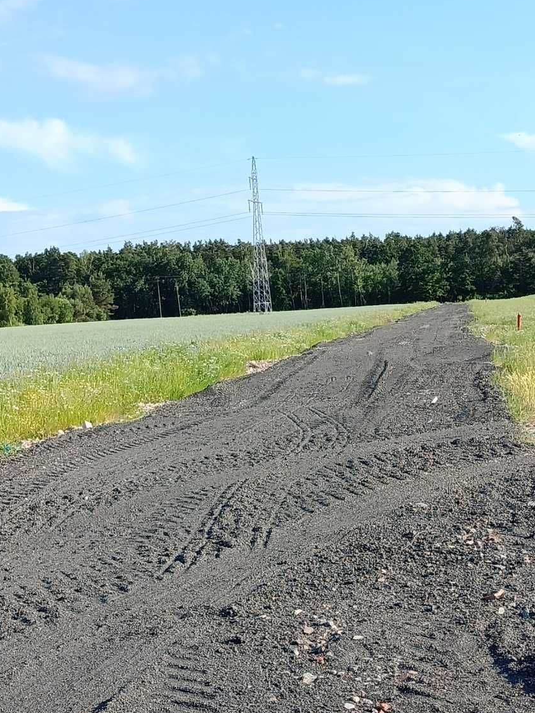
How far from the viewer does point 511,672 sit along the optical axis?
207 inches

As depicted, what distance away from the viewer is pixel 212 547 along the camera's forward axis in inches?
325

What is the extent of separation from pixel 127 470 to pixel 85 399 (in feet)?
18.9

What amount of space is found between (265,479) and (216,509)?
150cm

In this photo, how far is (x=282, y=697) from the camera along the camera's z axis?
5057mm

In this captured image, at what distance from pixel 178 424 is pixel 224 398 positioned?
3.48 m

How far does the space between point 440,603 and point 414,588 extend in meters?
0.39

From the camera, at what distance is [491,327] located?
135ft

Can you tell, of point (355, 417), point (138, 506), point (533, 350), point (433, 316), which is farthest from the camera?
point (433, 316)

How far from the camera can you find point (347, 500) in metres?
9.88

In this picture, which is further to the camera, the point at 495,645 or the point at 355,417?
the point at 355,417

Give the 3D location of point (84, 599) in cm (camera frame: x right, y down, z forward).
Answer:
(-138, 183, 699)

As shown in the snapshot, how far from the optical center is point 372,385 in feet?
66.2

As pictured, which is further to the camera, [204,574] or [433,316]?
[433,316]

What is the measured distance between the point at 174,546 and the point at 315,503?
1961mm

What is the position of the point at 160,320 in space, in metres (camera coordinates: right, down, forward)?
(-8.60, -2.61, 78.52)

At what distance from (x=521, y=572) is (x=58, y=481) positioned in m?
6.18

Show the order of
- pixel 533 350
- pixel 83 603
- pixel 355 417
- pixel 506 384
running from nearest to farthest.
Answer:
pixel 83 603 → pixel 355 417 → pixel 506 384 → pixel 533 350

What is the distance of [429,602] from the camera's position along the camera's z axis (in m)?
6.59

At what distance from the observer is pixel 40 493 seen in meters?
10.7

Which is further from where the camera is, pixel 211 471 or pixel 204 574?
pixel 211 471

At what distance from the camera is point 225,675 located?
5.39 m

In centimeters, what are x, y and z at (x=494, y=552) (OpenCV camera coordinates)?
(188, 162, 768)
